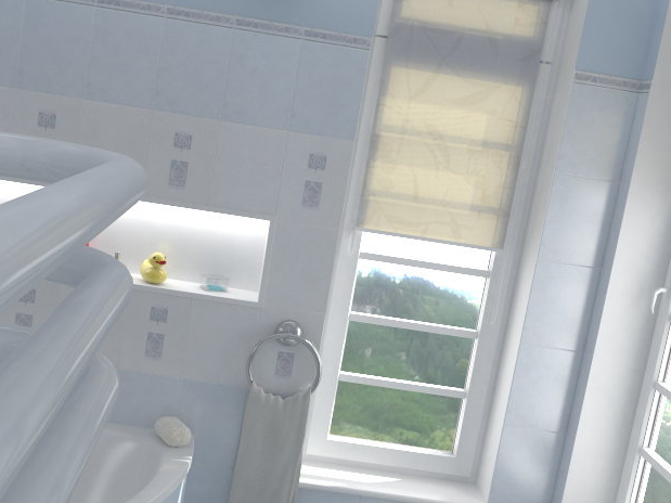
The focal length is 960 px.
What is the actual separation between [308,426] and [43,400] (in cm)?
382

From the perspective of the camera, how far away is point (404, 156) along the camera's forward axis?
12.4ft

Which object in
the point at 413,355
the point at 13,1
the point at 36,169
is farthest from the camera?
the point at 413,355

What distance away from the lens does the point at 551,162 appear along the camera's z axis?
372 cm

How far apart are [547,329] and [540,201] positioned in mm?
495

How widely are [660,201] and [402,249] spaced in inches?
38.4

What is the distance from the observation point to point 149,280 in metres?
3.65

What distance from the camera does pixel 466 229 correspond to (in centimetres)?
385

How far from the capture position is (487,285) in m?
3.92

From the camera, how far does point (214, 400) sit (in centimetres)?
370

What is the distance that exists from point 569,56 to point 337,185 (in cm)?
100

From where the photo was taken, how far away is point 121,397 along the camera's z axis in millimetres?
3673

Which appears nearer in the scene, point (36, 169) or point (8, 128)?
point (36, 169)

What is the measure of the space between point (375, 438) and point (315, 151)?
124 cm

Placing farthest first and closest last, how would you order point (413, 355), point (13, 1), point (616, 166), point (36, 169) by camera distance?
point (413, 355) > point (616, 166) > point (13, 1) > point (36, 169)

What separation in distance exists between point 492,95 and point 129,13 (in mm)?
1416

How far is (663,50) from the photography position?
353 cm

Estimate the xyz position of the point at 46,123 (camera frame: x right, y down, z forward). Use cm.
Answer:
(-107, -47, 349)

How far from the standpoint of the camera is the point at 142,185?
34cm

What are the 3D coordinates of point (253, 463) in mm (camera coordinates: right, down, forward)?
(-318, 818, 3688)

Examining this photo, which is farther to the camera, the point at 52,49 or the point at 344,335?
the point at 344,335

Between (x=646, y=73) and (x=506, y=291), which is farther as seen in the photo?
(x=506, y=291)

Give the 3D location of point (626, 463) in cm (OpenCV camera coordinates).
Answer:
(110, 80, 372)
